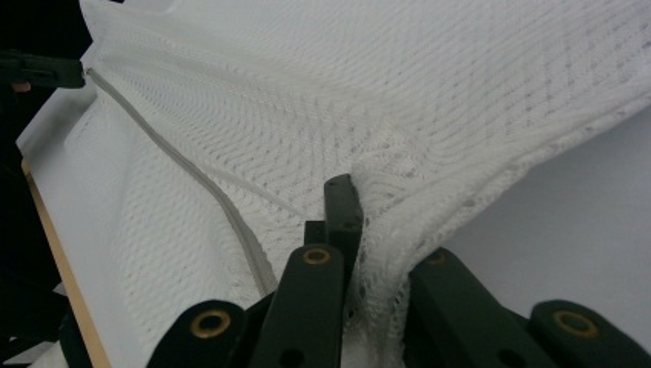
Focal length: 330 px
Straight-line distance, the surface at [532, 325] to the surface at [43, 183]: 0.415 m.
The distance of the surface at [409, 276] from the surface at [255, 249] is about 0.099 m.
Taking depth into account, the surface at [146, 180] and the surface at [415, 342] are 0.213 m apart.
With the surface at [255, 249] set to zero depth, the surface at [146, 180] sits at 0.071 m.
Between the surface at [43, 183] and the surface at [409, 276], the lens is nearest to the surface at [409, 276].
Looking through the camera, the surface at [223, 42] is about 0.257 m away.
